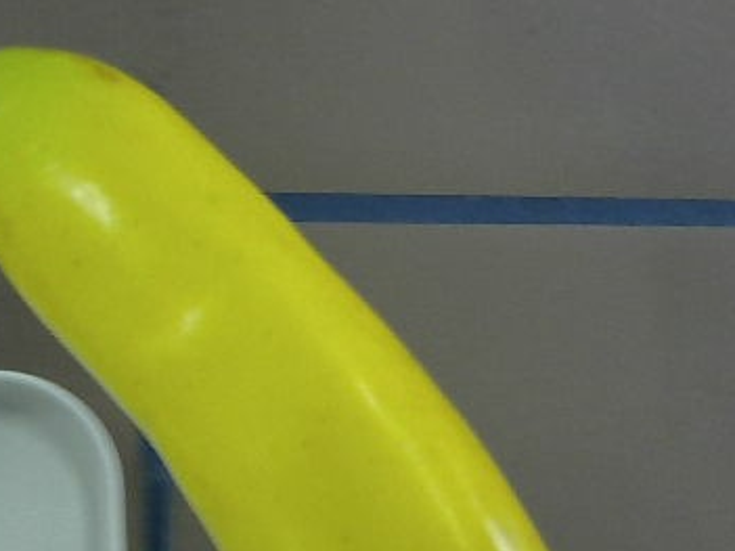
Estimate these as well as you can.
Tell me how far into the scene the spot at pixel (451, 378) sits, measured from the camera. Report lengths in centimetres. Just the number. 31.9
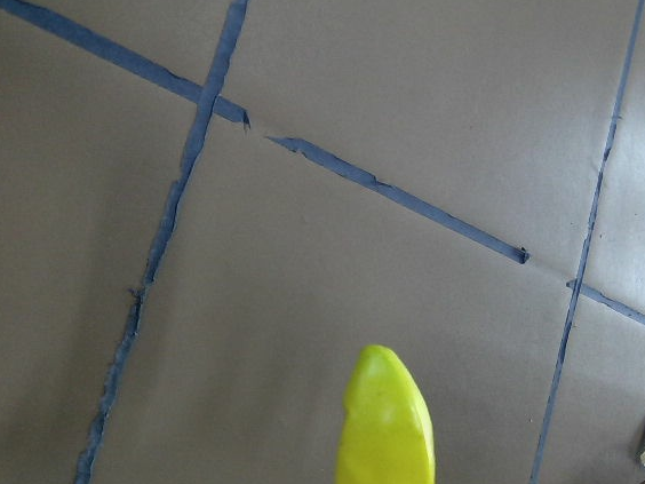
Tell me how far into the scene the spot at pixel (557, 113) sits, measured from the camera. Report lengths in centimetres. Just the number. 47.3
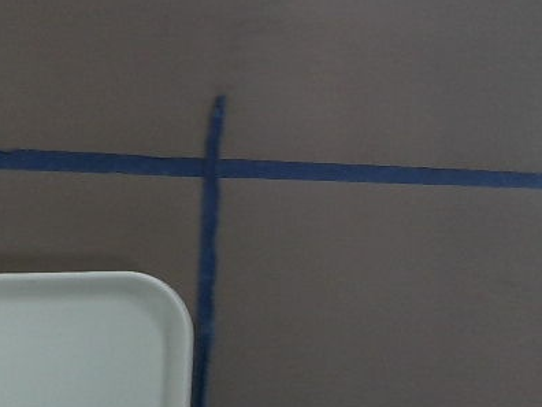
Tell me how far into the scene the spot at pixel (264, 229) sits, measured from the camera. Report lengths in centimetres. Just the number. 33.5
